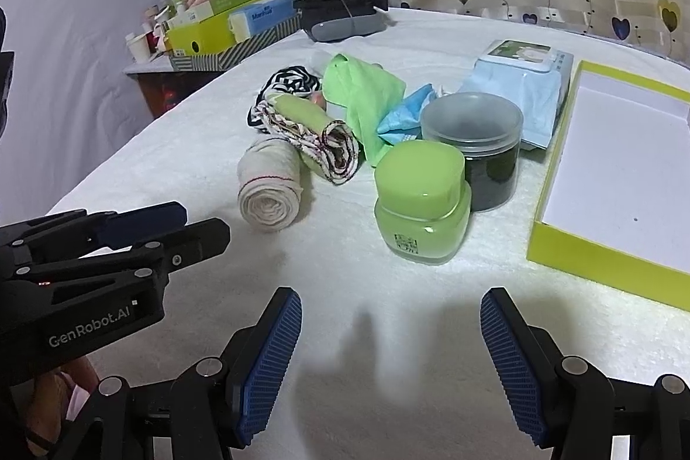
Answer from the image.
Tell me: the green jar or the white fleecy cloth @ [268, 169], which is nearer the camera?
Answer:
the green jar
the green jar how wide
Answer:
54 millimetres
